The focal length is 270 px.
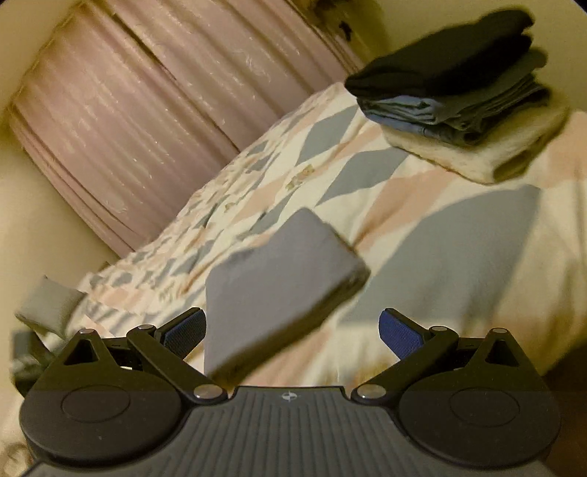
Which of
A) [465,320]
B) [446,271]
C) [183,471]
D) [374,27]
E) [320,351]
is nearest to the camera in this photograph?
[183,471]

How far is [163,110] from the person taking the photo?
175.3 cm

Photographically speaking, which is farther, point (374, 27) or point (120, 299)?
point (374, 27)

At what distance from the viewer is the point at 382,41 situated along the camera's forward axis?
1613 millimetres

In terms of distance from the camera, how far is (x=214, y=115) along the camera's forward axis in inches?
72.55

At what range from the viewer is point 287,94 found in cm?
185.0

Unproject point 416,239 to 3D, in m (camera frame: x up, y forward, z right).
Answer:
(0.000, 0.238, 0.114)

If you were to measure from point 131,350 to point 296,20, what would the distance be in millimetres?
2206

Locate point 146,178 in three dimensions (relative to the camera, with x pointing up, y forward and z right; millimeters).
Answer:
(498, 1986, -1196)

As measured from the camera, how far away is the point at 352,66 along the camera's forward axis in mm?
1763

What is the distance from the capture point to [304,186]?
56.8cm

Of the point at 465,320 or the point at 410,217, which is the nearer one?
the point at 465,320

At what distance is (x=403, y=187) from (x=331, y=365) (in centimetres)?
25.6

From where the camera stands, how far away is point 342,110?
2.158 ft

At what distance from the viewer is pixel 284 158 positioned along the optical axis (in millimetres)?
737

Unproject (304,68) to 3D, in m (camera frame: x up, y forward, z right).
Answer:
(1.276, 1.779, 0.088)

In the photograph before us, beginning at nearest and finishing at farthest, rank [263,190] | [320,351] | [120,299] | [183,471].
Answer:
1. [183,471]
2. [320,351]
3. [263,190]
4. [120,299]

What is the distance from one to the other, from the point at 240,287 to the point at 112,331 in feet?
2.709

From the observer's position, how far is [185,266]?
0.750 meters

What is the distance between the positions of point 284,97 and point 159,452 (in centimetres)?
211.9

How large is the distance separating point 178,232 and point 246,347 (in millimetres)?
1089

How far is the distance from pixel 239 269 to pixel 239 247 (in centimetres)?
16.6

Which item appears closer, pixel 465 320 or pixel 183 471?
pixel 183 471
